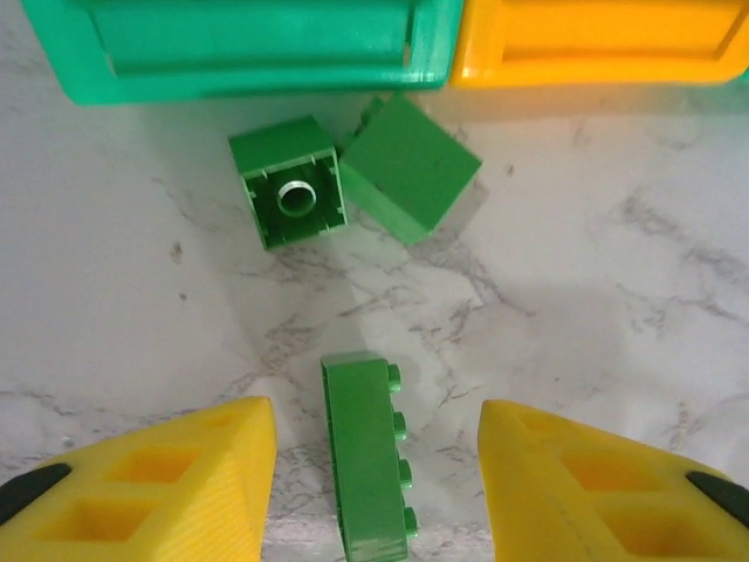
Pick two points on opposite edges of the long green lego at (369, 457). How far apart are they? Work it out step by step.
Physical size ≈ 2.1 cm
Opposite edges: (332, 461), (398, 454)
Apparent size = √((398 − 332)² + (461 − 454)²) = 66 px
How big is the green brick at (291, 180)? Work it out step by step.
Physical size ≈ 4.0 cm
Opposite edges: (275, 125), (309, 236)
Apparent size = √((309 − 275)² + (236 − 125)²) = 116 px
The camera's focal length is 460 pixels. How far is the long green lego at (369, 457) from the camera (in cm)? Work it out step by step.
Distance from the camera = focal length × physical size ÷ apparent size = 460 × 2.1 ÷ 66 = 14.6 cm
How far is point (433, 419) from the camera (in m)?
0.178
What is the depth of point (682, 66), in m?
0.165
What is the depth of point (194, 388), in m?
0.164
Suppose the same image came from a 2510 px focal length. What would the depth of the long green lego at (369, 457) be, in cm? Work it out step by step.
Distance from the camera = focal length × physical size ÷ apparent size = 2510 × 2.1 ÷ 66 = 79.9 cm
